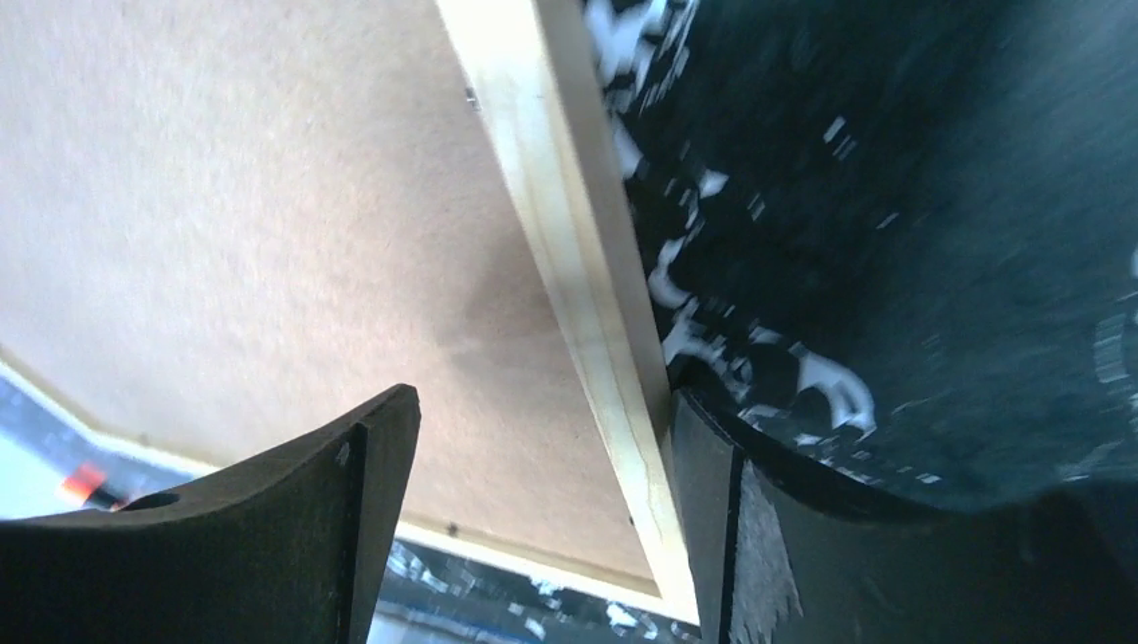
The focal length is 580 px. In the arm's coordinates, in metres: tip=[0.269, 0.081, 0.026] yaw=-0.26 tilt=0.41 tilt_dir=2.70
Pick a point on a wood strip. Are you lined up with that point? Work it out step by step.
Wood strip: at (520, 39)
Where the gripper would land: (555, 367)
Gap right in the image ≈ -0.004 m
Gap up in the image ≈ 0.084 m
Image right, in the arm's axes = (cos(yaw), sin(yaw)) = (cos(-0.26), sin(-0.26)) = (0.966, -0.257)
Image up, in the arm's axes = (-sin(yaw), cos(yaw)) = (0.257, 0.966)
Move = gap right × image right + gap up × image up = -0.004 × (0.966, -0.257) + 0.084 × (0.257, 0.966) = (0.018, 0.082) m
New position = tip + move = (0.269, 0.081) + (0.018, 0.082) = (0.287, 0.163) m
Distance to move = √(0.018² + 0.082²) = 0.084 m
Lined up (within 0.02 m)? 0.084 ≥ 0.02, so no
